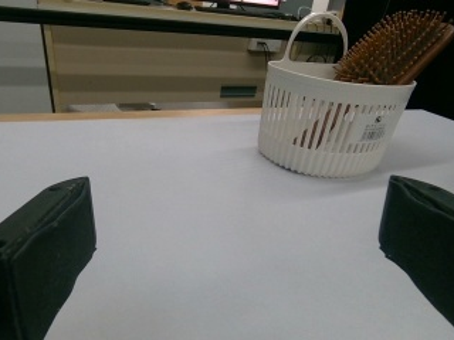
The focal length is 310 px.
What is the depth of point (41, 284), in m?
0.07
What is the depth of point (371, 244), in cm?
23.4
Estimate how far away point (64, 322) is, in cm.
15.7
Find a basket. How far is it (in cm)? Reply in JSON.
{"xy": [329, 118], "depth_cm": 29.0}
